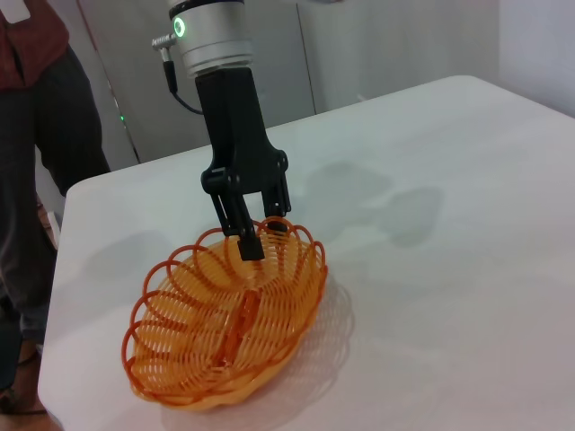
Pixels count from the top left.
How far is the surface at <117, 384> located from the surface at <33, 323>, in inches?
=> 44.1 inches
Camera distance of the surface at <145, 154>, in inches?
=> 81.4 inches
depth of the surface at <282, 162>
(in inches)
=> 16.7 inches
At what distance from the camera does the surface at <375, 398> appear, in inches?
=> 14.2 inches
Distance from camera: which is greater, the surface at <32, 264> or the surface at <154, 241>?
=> The surface at <32, 264>
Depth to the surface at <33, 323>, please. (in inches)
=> 54.5 inches
